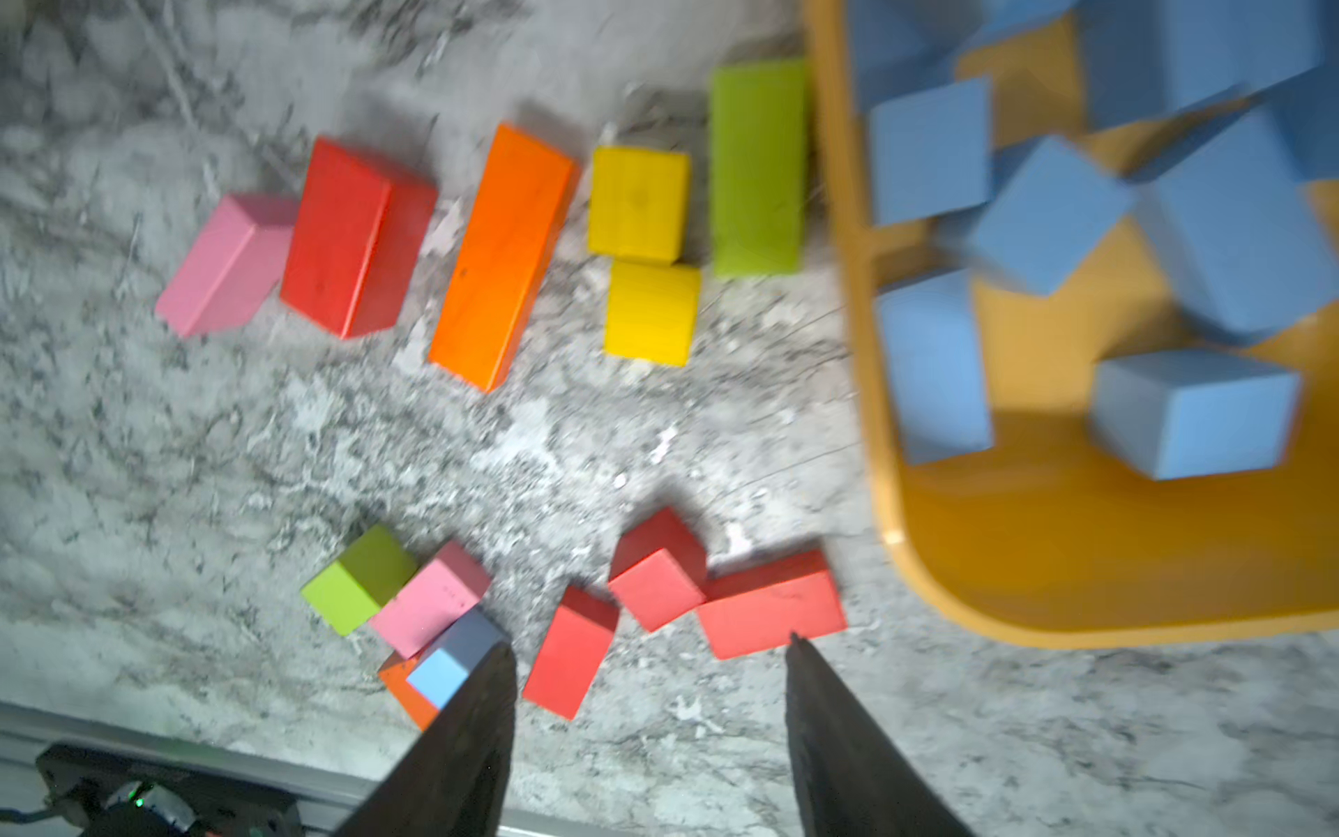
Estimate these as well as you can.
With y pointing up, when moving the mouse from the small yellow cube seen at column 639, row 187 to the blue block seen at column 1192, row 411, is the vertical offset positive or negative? negative
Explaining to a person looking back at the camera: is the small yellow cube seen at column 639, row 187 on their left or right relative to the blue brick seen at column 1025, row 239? right
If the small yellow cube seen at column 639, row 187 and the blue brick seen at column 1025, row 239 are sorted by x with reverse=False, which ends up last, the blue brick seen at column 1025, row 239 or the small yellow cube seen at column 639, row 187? the blue brick
